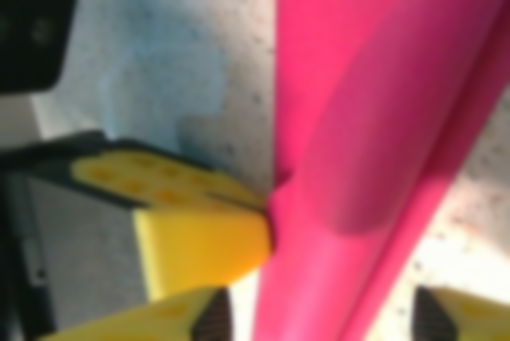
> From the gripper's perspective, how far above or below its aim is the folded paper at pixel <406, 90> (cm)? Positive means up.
4.0
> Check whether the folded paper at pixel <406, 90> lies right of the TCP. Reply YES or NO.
YES
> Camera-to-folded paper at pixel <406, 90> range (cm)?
9.5
